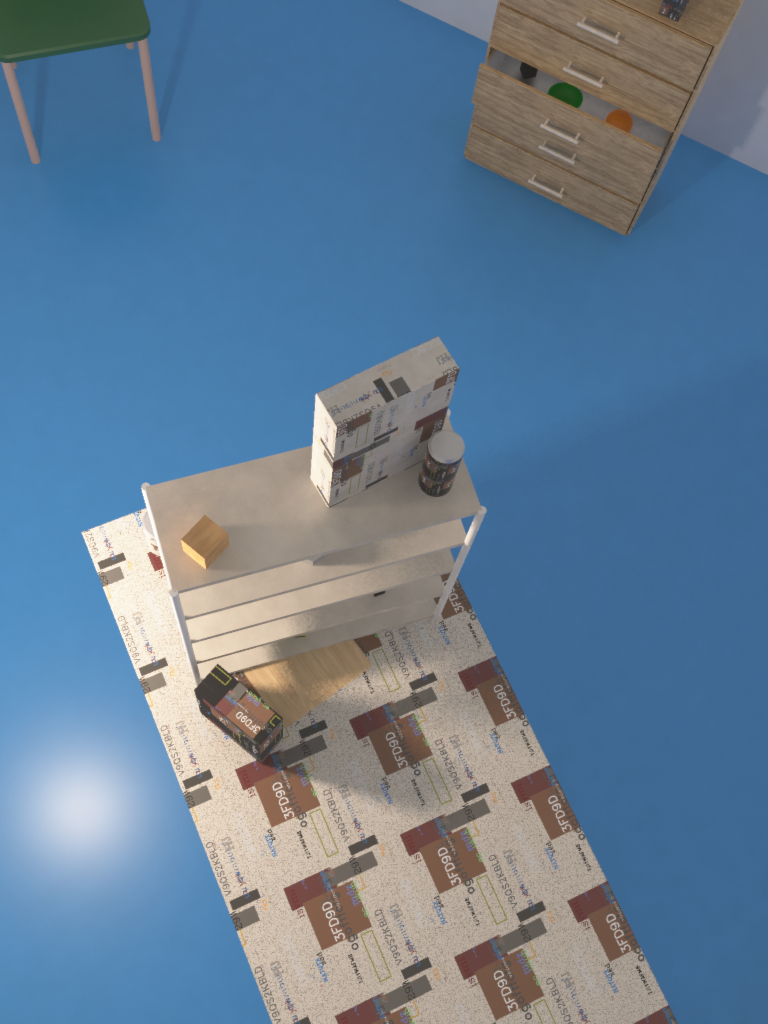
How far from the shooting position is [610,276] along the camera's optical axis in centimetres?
364.5

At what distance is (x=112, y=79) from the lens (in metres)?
3.77

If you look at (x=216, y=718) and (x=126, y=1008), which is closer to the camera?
(x=216, y=718)

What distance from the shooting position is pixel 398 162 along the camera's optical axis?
12.265ft

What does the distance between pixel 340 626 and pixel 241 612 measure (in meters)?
0.33

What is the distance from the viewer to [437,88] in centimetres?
386.2

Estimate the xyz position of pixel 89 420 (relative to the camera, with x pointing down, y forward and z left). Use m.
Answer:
(-0.260, 3.318, 0.837)

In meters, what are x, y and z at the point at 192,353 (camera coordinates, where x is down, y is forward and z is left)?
(-0.465, 3.424, 0.562)

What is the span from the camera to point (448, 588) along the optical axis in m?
2.11

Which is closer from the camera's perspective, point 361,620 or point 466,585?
point 361,620

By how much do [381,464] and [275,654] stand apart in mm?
654

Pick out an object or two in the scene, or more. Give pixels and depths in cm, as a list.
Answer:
- can (441, 463): 165.6 cm
- box (380, 420): 155.3 cm

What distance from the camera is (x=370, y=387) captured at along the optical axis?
4.987 ft

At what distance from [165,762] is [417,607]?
3.418 ft

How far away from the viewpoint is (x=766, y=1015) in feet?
9.45

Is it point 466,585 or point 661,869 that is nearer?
point 661,869

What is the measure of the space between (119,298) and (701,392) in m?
1.76

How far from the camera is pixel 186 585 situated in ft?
5.55
